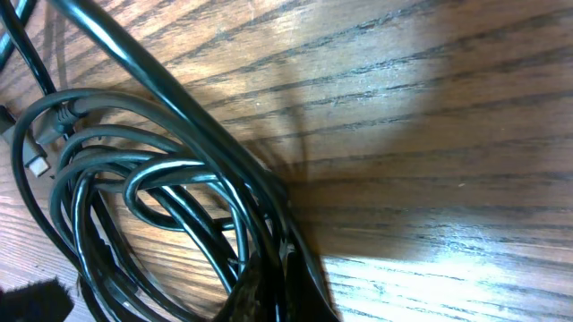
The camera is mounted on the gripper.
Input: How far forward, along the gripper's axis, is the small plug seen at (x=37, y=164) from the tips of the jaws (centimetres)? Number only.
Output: 5.7
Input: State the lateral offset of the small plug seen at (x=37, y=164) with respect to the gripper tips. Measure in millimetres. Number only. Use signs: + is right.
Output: -124
